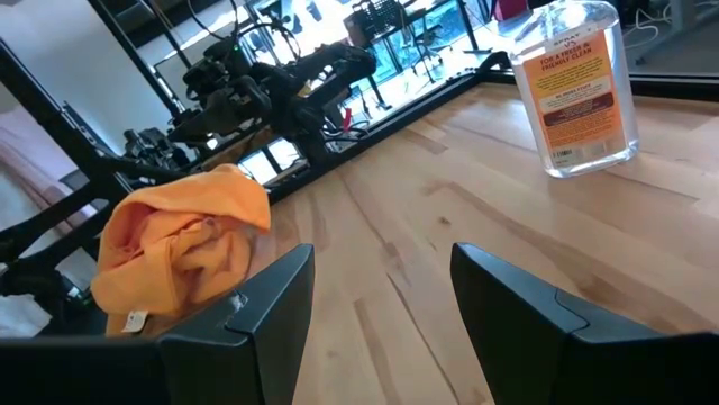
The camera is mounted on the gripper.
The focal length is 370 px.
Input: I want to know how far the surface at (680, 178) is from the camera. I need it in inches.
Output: 11.8
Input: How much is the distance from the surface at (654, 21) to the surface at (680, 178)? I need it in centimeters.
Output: 348.0
